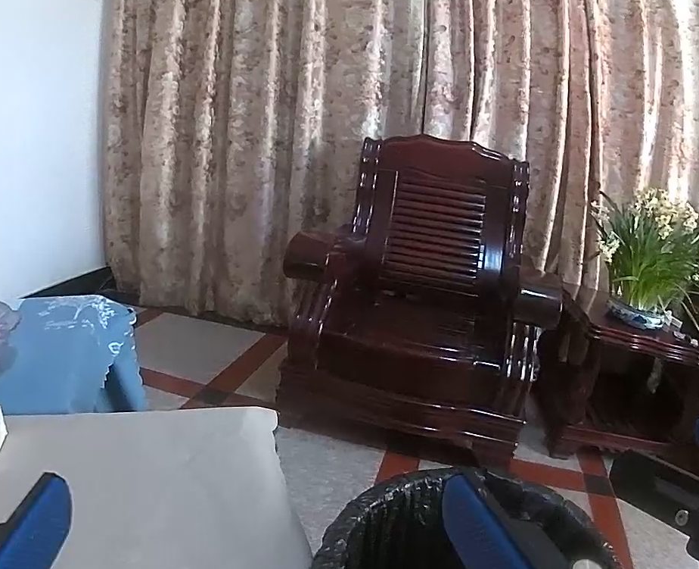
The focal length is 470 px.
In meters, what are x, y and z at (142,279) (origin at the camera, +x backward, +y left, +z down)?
(-2.349, 1.117, -0.046)

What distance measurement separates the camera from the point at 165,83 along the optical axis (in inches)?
80.72

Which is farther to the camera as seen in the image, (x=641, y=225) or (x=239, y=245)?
(x=239, y=245)

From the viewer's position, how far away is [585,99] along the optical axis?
1700 millimetres

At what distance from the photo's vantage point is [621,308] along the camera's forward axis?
1.420 meters

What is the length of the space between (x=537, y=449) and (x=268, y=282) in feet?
4.684

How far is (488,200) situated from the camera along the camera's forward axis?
1.779m

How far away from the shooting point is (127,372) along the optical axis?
1.118 m

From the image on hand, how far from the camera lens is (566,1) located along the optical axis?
5.224 ft

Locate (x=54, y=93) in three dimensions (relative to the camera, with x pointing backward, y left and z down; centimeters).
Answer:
(-190.1, 144.5, -105.2)

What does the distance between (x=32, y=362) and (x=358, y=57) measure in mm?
1787

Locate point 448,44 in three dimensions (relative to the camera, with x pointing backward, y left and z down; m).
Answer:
(-1.784, -0.467, -1.030)

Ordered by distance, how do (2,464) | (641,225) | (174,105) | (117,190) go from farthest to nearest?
(117,190), (174,105), (641,225), (2,464)

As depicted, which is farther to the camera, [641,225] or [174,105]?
[174,105]

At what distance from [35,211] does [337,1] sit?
178.5 centimetres

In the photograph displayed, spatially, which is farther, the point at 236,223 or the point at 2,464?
the point at 236,223

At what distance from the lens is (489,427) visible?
1283 mm

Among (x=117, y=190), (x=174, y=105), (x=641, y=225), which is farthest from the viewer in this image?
(x=117, y=190)

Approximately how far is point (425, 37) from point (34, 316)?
1.842m

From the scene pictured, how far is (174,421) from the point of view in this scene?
0.598m

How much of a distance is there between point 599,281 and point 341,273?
1.201 meters

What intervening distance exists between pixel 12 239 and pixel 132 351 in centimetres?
127.5

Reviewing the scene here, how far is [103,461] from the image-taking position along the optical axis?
1.596 feet
